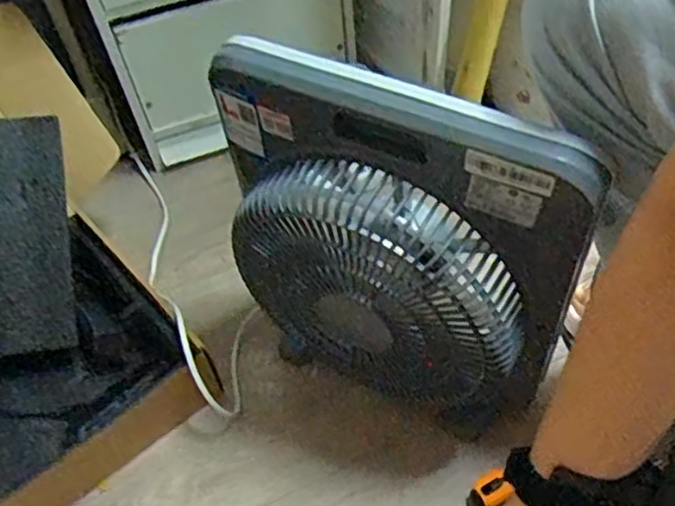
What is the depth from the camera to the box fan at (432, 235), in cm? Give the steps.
Opposite edges: (207, 74), (602, 203)
Real size across the line of sight ≈ 34.1 cm
Size in pixels = sqrt((602 - 207)^2 + (203 - 74)^2) = 416 px
Focal length ≈ 680 px
Depth = focal length * real size / size in pixels = 680 * 34.1 / 416 = 55.7 cm
